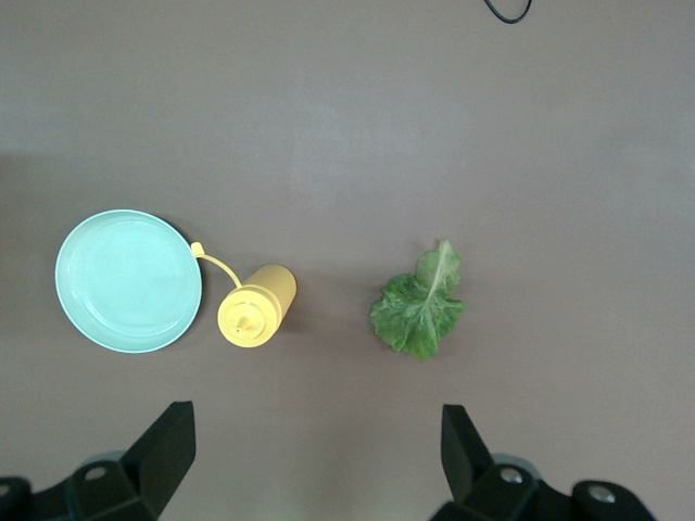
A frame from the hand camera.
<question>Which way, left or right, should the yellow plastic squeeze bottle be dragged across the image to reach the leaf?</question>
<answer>Right.</answer>
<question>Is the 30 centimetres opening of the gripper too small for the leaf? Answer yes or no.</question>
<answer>No.</answer>
